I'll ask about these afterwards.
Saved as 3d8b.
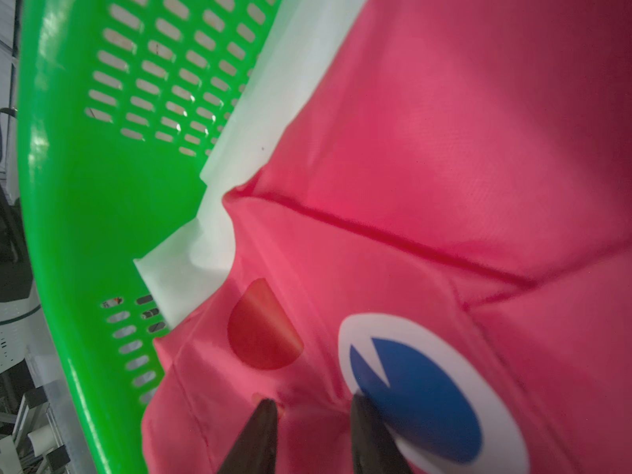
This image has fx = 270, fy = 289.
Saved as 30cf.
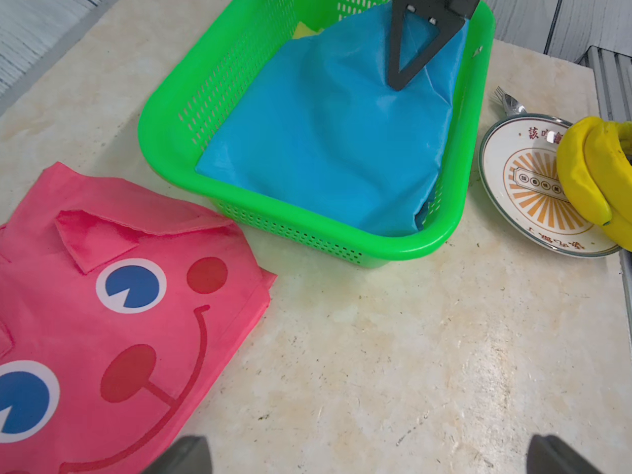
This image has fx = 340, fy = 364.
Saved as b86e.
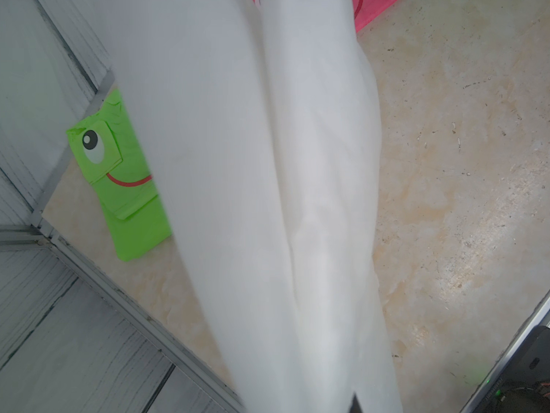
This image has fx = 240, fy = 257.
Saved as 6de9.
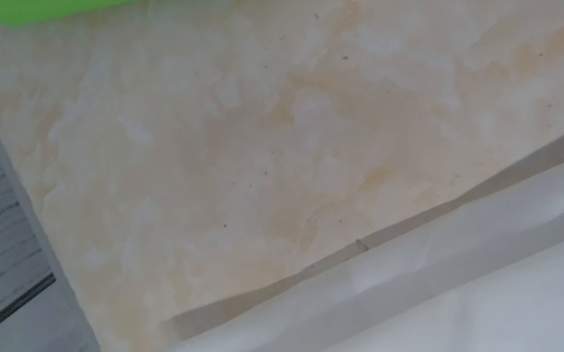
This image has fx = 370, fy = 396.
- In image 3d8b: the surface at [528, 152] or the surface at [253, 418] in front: surface at [528, 152]
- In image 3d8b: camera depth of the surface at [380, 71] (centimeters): 6.5
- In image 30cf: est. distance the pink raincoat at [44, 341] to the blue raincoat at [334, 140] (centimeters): 27.5
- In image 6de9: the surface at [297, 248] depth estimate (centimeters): 18.9
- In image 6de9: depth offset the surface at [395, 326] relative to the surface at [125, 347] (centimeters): -8.1
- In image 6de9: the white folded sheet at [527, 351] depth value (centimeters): 13.8
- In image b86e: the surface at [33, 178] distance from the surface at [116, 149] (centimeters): 16.0
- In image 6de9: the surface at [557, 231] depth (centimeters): 14.1
